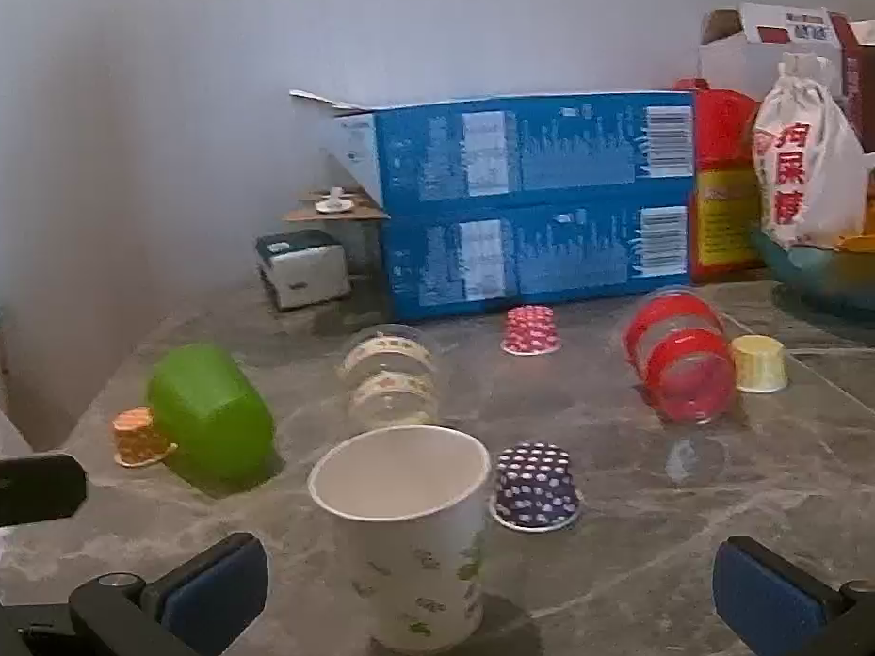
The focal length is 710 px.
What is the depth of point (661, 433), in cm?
43.8
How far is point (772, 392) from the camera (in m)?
0.47
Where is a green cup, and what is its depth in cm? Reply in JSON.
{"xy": [209, 411], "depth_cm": 40.1}
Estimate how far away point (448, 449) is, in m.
0.29
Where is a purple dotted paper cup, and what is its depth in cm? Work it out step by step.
Pixel: (534, 475)
Endpoints: (535, 441), (535, 532)
Size in pixels = 532 − 441 = 91 px
Real size ≈ 4.8 cm
Depth = focal length × real size ÷ size in pixels = 710 × 4.8 ÷ 91 = 37.5 cm
